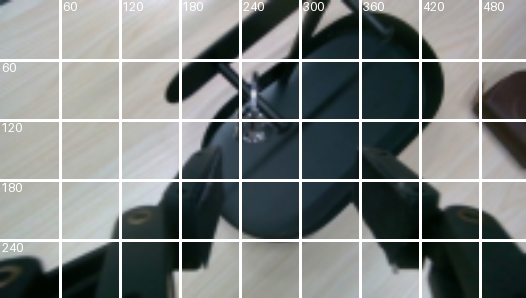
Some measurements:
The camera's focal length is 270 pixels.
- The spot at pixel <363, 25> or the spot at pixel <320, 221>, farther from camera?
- I'd go with the spot at pixel <363, 25>.
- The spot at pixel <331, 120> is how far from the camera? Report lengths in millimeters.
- About 302 millimeters.
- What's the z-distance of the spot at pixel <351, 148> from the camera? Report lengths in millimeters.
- Approximately 298 millimeters.
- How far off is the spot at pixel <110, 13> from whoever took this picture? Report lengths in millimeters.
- 303 millimeters or so.
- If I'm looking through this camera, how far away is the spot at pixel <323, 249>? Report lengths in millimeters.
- Its depth is about 275 millimeters.
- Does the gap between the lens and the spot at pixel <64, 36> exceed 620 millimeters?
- no
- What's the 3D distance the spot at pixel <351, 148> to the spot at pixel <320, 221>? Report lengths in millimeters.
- That's roughly 87 millimeters.
